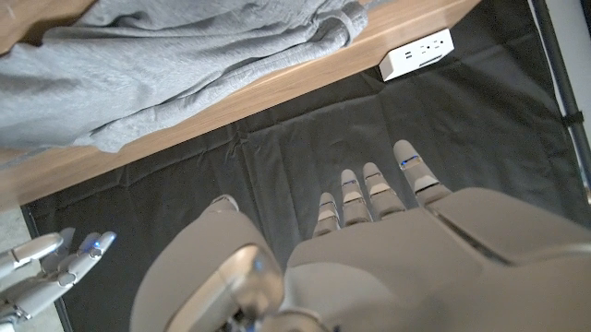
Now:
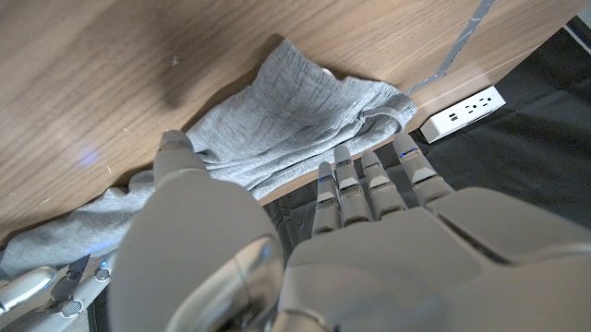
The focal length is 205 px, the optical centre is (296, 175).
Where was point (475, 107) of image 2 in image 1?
[428, 48]
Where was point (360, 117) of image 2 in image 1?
[314, 20]
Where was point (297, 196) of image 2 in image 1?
[254, 120]
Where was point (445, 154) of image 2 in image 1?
[395, 94]
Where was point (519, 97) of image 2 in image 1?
[466, 46]
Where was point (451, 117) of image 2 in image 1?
[406, 55]
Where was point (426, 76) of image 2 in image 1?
out of view
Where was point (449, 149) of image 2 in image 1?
[399, 90]
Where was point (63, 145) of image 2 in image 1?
out of view
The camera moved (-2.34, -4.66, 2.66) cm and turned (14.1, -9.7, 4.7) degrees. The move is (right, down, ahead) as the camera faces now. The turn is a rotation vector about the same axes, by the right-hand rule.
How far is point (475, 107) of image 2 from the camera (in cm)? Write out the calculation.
Match in image 1: (428, 48)
Lens distortion: small, but non-square pixels can throw off triangulation
Depth by eye ≈ 46.4 cm
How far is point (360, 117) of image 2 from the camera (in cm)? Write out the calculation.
Match in image 1: (314, 20)
Lens distortion: small, but non-square pixels can throw off triangulation
Depth by eye ≈ 25.1 cm
